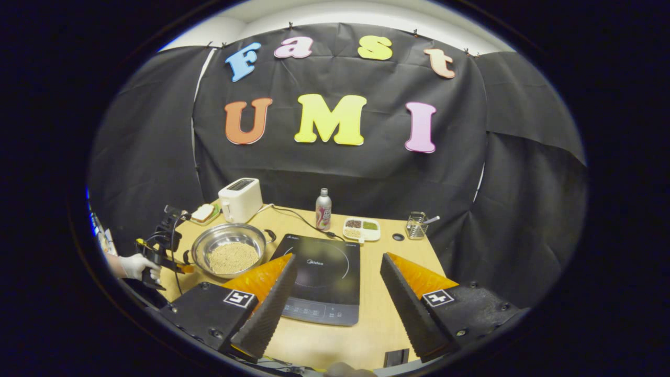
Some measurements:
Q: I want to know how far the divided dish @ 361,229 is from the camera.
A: 70.6 cm or so.
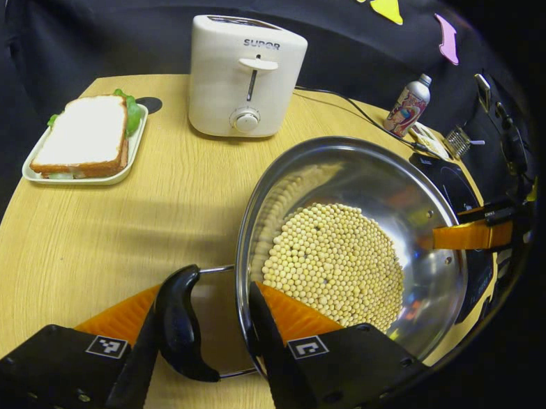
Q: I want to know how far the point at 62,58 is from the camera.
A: 20.2 cm or so.
